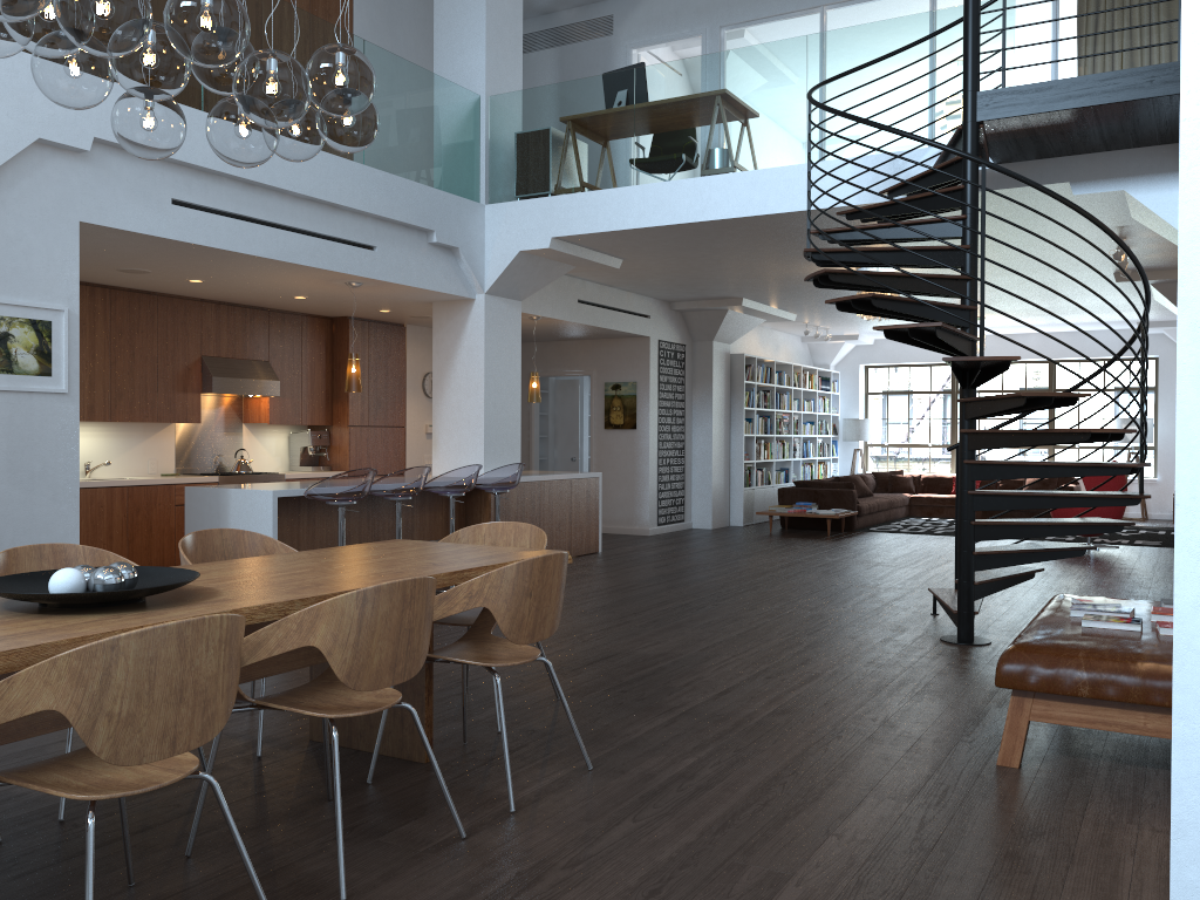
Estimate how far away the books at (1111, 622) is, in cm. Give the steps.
Edge pixels: (1081, 620), (1142, 624)
True size: about 25.6 cm
Size in pixels = sqrt((1142 - 1081)^2 + (624 - 620)^2) = 61 px
Focal length: about 1040 px
Distance from the camera = focal length * true size / size in pixels = 1040 * 25.6 / 61 = 436.5 cm
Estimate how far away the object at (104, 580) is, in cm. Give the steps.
Edge pixels: (87, 581), (124, 581)
True size: about 10.7 cm
Size in pixels = 124 - 87 = 37 px
Distance from the camera = focal length * true size / size in pixels = 1040 * 10.7 / 37 = 300.8 cm
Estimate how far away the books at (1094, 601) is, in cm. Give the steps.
Edge pixels: (1071, 600), (1123, 601)
True size: about 25.0 cm
Size in pixels = sqrt((1123 - 1071)^2 + (601 - 600)^2) = 52 px
Distance from the camera = focal length * true size / size in pixels = 1040 * 25.0 / 52 = 500.0 cm
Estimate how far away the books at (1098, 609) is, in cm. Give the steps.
Edge pixels: (1070, 610), (1133, 610)
True size: about 28.4 cm
Size in pixels = 1133 - 1070 = 63 px
Distance from the camera = focal length * true size / size in pixels = 1040 * 28.4 / 63 = 468.8 cm
